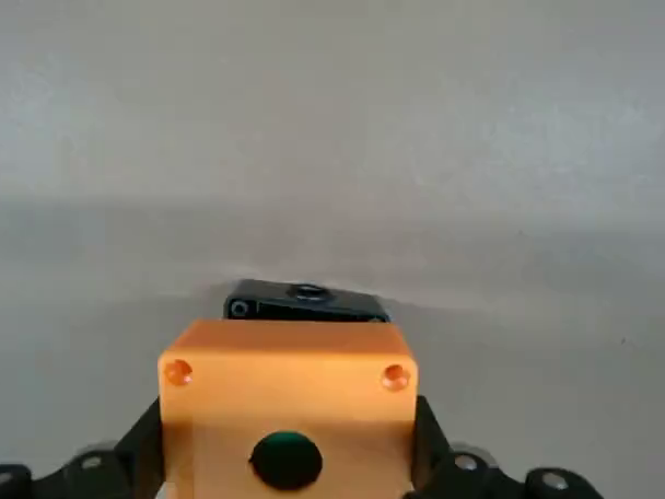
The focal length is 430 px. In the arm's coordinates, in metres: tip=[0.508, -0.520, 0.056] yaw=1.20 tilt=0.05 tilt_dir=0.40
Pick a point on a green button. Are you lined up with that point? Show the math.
Green button: at (284, 461)
Where the gripper would land: (294, 406)
Gap right in the image ~ -0.002 m
Gap up in the image ~ -0.004 m
Image right, in the arm's axes = (cos(yaw), sin(yaw)) = (cos(1.20), sin(1.20)) = (0.362, 0.932)
Image up, in the arm's axes = (-sin(yaw), cos(yaw)) = (-0.932, 0.362)
Move = gap right * image right + gap up * image up = -0.002 * (0.362, 0.932) + (-0.004) * (-0.932, 0.362) = (0.003, -0.003) m
Target = tip + move = (0.508, -0.520) + (0.003, -0.003) = (0.511, -0.523) m
Distance to move = sqrt(0.003**2 + (-0.003)**2) = 0.004 m
Lined up (within 0.02 m)? 0.004 < 0.02, so yes
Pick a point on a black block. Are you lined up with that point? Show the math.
Black block: at (305, 301)
Where the gripper would land: (294, 406)
Gap right in the image ~ 0.005 m
Gap up in the image ~ 0.032 m
Image right, in the arm's axes = (cos(yaw), sin(yaw)) = (cos(1.20), sin(1.20)) = (0.362, 0.932)
Image up, in the arm's axes = (-sin(yaw), cos(yaw)) = (-0.932, 0.362)
Move = gap right * image right + gap up * image up = 0.005 * (0.362, 0.932) + 0.032 * (-0.932, 0.362) = (-0.028, 0.016) m
Target = tip + move = (0.508, -0.520) + (-0.028, 0.016) = (0.480, -0.504) m
Distance to move = sqrt((-0.028)**2 + 0.016**2) = 0.032 m
Lined up (within 0.02 m)? 0.032 >= 0.02, so no
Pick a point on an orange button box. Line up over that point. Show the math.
Orange button box: at (288, 399)
Where the gripper would land: (294, 406)
Gap right in the image ~ 0.000 m
Gap up in the image ~ 0.017 m
Image right, in the arm's axes = (cos(yaw), sin(yaw)) = (cos(1.20), sin(1.20)) = (0.362, 0.932)
Image up, in the arm's axes = (-sin(yaw), cos(yaw)) = (-0.932, 0.362)
Move = gap right * image right + gap up * image up = 0.000 * (0.362, 0.932) + 0.017 * (-0.932, 0.362) = (-0.016, 0.006) m
Target = tip + move = (0.508, -0.520) + (-0.016, 0.006) = (0.492, -0.514) m
Distance to move = sqrt((-0.016)**2 + 0.006**2) = 0.017 m
Already lined up (within 0.02 m)? 0.017 < 0.02, so yes
